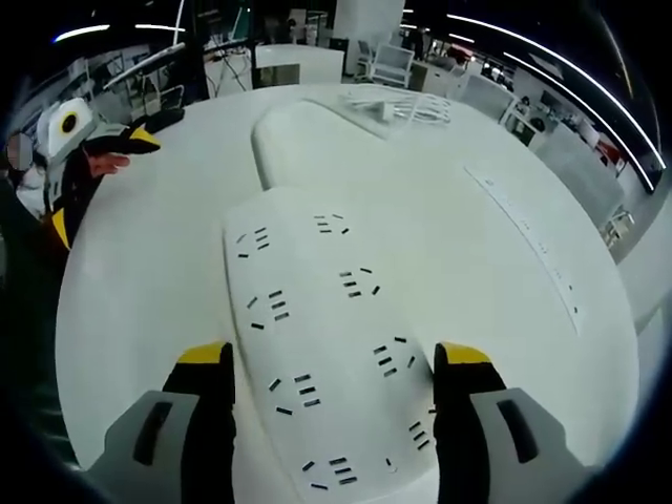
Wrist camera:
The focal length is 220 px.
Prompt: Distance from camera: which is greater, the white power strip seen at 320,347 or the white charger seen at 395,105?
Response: the white charger

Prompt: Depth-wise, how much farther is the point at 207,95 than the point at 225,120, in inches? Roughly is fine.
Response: 11 inches.

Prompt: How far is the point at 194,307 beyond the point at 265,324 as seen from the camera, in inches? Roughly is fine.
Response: by 1 inch

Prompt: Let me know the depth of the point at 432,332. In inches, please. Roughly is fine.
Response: Approximately 5 inches.

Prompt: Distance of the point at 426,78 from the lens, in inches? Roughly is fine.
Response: Somewhere near 74 inches.

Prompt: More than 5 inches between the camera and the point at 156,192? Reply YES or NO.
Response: YES

